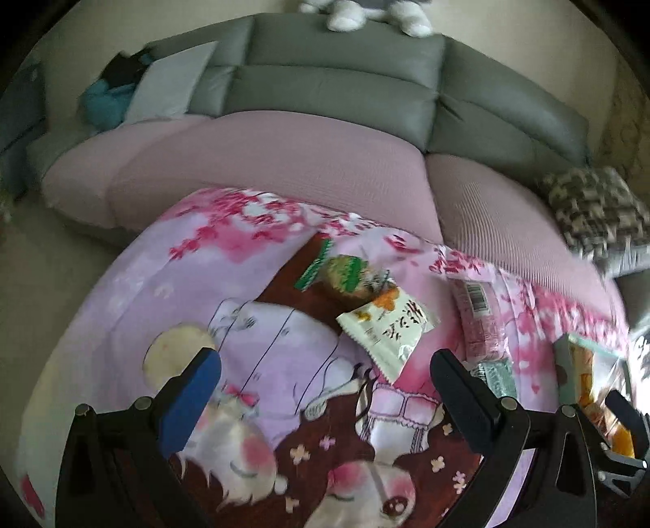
nearer of the cream snack packet near (387, 327) and the green-wrapped snack near (345, 273) - The cream snack packet.
the pink packet near (479, 325) or pixel (124, 194) nearer camera - The pink packet near (479, 325).
camera-to-small teal packet near (497, 375) distance - 16.4 cm.
the cartoon-print blanket near (162, 284) camera distance - 20.3 cm.
pixel (187, 186)/pixel (291, 289) closer to camera - Pixel (291, 289).
depth reading for pixel (369, 451) - 14.8 cm.
the green-wrapped snack near (345, 273) / pixel (291, 289) distance - 5.0 cm.
the pink packet near (479, 325) distance from pixel (369, 451) - 15.1 cm.
